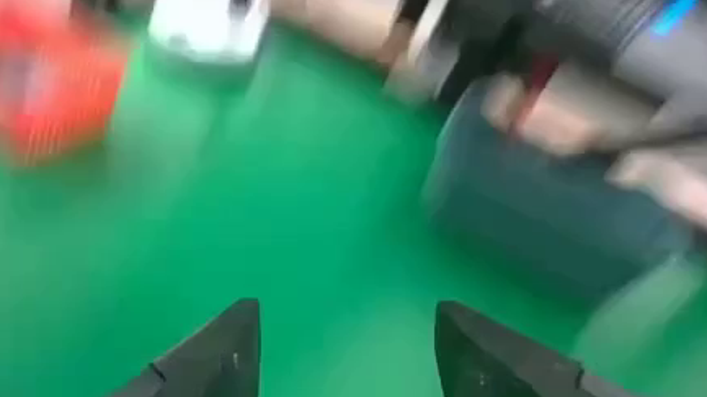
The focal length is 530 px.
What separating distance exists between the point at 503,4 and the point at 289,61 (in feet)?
0.822

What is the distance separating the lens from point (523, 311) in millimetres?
445

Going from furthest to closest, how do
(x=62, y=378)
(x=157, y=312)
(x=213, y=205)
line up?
(x=213, y=205), (x=157, y=312), (x=62, y=378)

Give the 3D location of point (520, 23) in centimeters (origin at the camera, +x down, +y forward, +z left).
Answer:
(-17.6, 56.5, -16.7)

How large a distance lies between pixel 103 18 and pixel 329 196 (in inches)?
13.33

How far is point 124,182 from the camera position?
40.0 cm

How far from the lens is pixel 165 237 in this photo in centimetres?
37.1

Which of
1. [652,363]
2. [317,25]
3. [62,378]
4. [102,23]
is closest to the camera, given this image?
[62,378]

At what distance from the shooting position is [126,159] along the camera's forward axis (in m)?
0.421

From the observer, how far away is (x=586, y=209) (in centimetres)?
54.2

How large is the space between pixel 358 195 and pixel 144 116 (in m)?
0.209

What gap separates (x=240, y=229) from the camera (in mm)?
404

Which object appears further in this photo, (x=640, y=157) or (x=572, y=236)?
(x=640, y=157)

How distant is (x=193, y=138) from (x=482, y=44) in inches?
12.58

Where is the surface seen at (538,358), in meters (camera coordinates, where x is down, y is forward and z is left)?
(0.024, 0.080, -0.027)

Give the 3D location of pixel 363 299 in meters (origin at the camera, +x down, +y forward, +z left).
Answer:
(0.075, 0.391, -0.006)

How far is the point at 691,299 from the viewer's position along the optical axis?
0.547 metres

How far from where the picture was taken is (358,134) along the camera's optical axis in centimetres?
57.5

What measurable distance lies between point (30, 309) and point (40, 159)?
0.144m

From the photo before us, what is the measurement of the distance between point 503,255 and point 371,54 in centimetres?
38.0

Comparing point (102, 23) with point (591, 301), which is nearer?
point (591, 301)

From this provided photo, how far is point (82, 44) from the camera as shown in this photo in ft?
1.389
